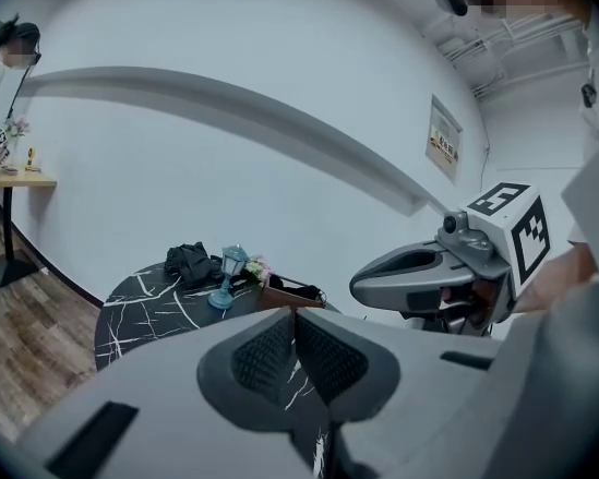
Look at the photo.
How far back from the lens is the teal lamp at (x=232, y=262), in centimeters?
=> That's 41.0 cm.
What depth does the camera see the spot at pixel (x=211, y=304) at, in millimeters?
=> Depth: 418 mm.
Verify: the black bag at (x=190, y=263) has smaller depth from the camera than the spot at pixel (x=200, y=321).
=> no
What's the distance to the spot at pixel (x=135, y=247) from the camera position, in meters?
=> Roughly 0.641 m from the viewpoint.
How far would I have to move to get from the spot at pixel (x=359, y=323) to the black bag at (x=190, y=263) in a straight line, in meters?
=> ~0.526 m
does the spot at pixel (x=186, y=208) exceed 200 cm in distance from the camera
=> no
